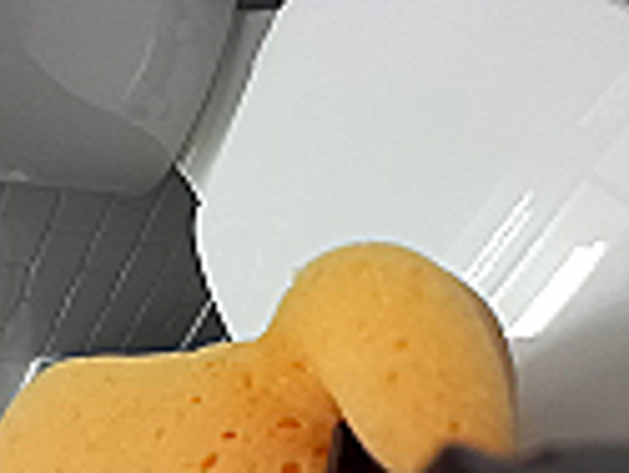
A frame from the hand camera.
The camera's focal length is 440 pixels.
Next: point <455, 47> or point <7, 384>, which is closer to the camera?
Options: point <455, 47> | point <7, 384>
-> point <455, 47>
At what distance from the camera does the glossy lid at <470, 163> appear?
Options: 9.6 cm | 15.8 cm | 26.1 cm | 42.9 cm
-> 26.1 cm
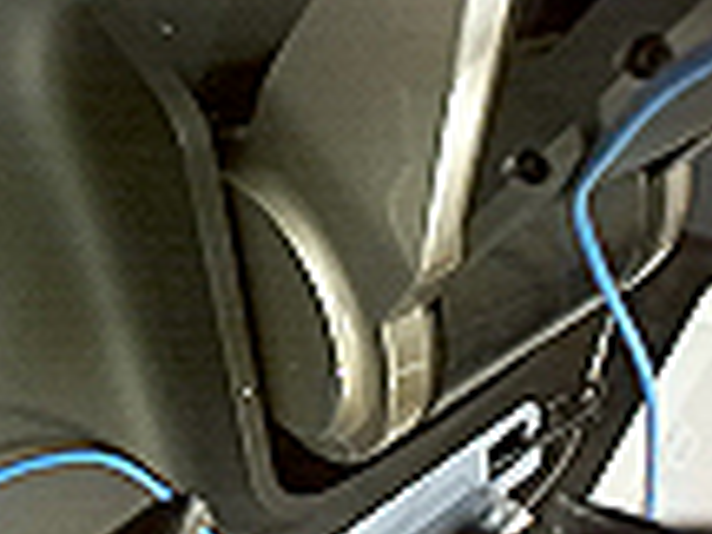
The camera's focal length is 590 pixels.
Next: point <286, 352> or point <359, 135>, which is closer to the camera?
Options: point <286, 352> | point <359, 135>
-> point <359, 135>
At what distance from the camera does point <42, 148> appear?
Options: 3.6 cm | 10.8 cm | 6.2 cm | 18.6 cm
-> 18.6 cm
